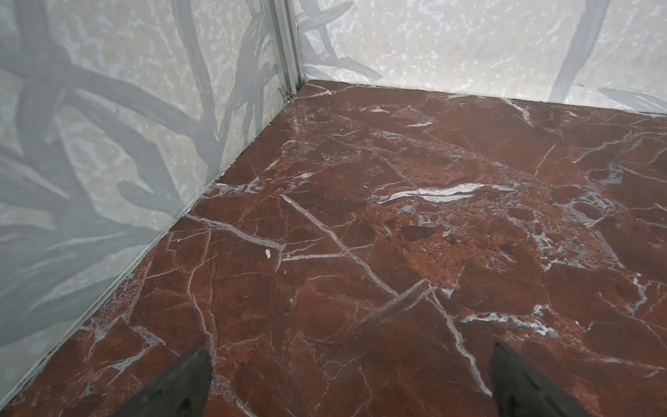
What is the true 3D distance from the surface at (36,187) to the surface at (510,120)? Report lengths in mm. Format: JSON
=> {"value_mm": 447}
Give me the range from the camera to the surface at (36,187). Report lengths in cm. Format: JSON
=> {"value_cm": 22.7}
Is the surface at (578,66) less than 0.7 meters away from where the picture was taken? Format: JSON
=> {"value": true}
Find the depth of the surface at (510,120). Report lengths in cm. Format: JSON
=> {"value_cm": 31.7}
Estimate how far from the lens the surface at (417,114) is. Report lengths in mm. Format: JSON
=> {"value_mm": 347}
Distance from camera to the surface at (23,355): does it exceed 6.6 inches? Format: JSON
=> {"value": true}
